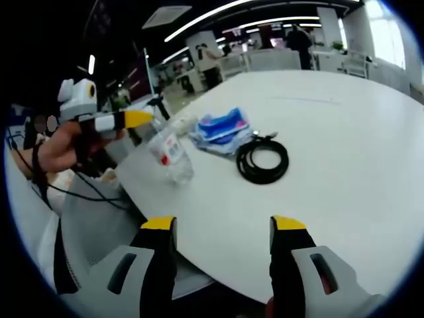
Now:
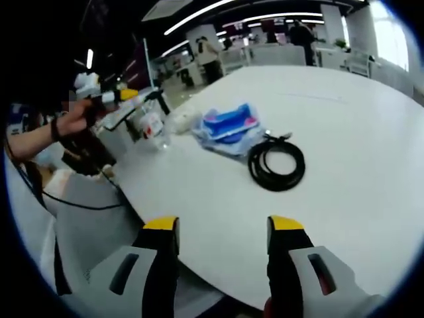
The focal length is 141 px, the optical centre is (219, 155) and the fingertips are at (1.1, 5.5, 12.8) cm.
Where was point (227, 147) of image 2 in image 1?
[219, 147]
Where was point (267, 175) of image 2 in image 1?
[253, 171]
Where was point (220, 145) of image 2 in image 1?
[213, 145]
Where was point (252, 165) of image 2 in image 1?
[240, 162]
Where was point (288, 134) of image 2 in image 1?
[274, 134]
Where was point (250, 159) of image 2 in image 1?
[238, 157]
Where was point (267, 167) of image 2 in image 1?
[253, 163]
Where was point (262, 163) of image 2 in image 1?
[249, 160]
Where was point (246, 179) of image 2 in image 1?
[234, 174]
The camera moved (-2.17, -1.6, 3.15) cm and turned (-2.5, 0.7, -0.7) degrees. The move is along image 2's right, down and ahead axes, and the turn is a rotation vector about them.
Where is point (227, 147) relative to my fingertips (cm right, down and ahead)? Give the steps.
Match in image 1: (219, 147)
Lens distortion: small
Without the rotation = (219, 147) rotated by (2.5, -0.7, 0.7) degrees = (217, 141)
Shift in x = 217 - 227 = -10 px
Pixels from centre = 217 - 219 = -2 px
Depth = (focal length * move right - pixels from centre * move ahead) / shift = (141 * (-2.17) - (-2) * 3.15) / (-10) = (-305.97 - (-6.3)) / (-10) = -299.67 / (-10) = 30.0 cm
Right of the camera = (x - centre x) * depth / focal length = (227 - 219) * 30.0 / 141 = 1.7 cm
Down from the camera = (y - centre y) * depth / focal length = (147 - 155) * 30.0 / 141 = -1.7 cm
From the fingertips = (right, down, depth) - fingertips = (1.7, -1.7, 30.0) - (1.1, 5.5, 12.8) = (0.6, -7.2, 17.2) cm
Is that point where the fingertips would close? no
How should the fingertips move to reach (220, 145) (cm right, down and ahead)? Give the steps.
Match in image 1: (213, 145)
Lens distortion: small
Without the rotation = (213, 145) rotated by (2.5, -0.7, 0.7) degrees = (211, 139)
Shift in x = 211 - 220 = -9 px, too small to triangulate
Estimated depth ~ 32.1 cm
Right of the camera = (x - centre x) * depth / focal length = (220 - 219) * 32.1 / 141 = 0.2 cm
Down from the camera = (y - centre y) * depth / focal length = (145 - 155) * 32.1 / 141 = -2.3 cm
From the fingertips = (right, down, depth) - fingertips = (0.2, -2.3, 32.1) - (1.1, 5.5, 12.8) = (-0.9, -7.8, 19.3) cm
Is that point where the fingertips would close? no
